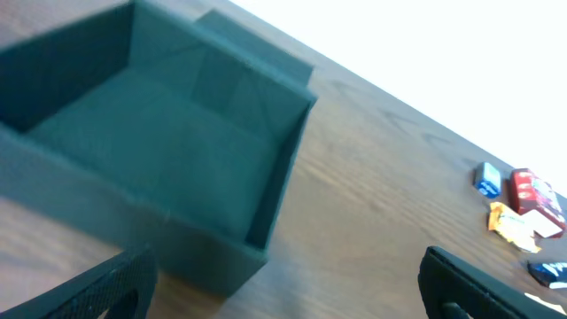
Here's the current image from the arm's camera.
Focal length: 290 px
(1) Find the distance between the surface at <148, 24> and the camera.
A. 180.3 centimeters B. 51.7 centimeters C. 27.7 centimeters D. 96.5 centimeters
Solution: C.
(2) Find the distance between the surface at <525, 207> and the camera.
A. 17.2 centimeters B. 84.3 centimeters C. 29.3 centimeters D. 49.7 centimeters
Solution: D.
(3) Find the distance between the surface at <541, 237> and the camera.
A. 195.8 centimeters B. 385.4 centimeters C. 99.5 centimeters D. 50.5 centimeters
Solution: D.
